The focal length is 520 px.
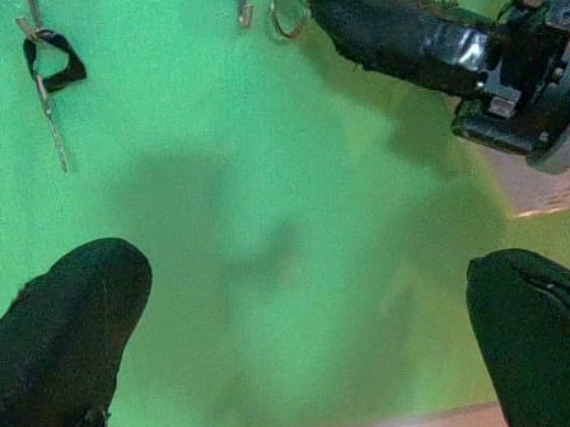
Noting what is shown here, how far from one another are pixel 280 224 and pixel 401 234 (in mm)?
73

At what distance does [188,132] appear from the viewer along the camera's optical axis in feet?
0.836

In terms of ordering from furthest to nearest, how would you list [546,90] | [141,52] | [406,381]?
[406,381] > [141,52] > [546,90]

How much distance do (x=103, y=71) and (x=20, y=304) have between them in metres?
0.184

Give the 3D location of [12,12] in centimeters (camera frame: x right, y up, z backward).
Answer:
(-11.5, 8.5, -21.5)

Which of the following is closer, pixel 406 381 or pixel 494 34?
pixel 494 34

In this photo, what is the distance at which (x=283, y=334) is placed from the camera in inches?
12.98

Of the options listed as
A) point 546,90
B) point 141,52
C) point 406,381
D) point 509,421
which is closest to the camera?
point 509,421

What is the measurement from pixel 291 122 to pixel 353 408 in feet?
0.749

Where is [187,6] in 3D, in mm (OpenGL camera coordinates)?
(-43, 91, -229)

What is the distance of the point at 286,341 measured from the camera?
33.3 centimetres

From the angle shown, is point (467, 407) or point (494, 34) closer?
point (494, 34)

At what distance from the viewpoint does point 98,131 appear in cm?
24.5

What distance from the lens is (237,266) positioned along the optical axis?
0.298 metres

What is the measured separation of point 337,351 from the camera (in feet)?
1.136

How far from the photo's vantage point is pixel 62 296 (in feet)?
0.243

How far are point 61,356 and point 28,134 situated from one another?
0.204 m

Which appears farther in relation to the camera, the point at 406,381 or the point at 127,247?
the point at 406,381

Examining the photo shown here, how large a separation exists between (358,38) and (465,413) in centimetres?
33.6

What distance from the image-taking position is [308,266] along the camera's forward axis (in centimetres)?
30.7

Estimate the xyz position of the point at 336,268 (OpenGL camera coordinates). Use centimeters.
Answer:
(3.0, -3.3, -31.2)

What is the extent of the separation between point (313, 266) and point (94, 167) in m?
0.135

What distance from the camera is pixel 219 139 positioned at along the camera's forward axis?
259mm
